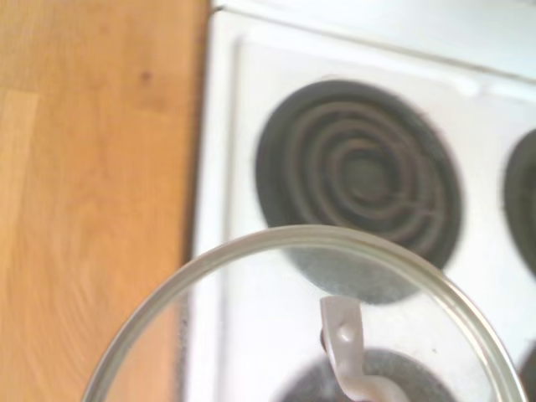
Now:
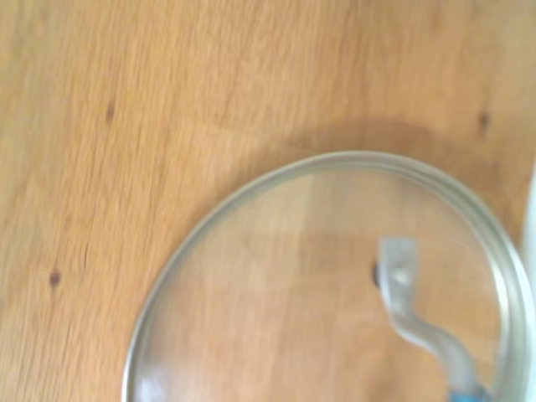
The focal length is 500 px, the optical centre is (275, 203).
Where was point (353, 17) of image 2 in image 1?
[63, 28]
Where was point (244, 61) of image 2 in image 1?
out of view
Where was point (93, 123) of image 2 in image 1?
out of view
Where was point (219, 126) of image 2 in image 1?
out of view
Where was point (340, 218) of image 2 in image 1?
[65, 136]
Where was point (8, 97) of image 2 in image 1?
out of view
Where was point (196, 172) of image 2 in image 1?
out of view
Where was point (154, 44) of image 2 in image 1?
out of view
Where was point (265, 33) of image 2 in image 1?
[9, 40]
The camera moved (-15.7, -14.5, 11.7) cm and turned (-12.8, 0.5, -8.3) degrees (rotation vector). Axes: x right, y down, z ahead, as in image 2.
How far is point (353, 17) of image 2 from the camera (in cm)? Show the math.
Same point in image 1: (63, 28)
Lens distortion: small
Corrected for the turn = (63, 28) rotated by (12.8, -0.5, 8.3) degrees = (71, -146)
Parallax in x = 71 - 353 = -282 px
Pixels from centre = 71 - 275 = -204 px
Depth = (focal length × move right - pixels from centre × move ahead) / parallax = (500 × (-15.7) - (-204) × 11.7) / (-282) = (-7850 - (-2386.8)) / (-282) = -5463.2 / (-282) = 19.4 cm
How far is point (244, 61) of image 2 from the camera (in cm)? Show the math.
Same point in image 1: out of view, so can't triangulate
Depth ≈ 19.2 cm
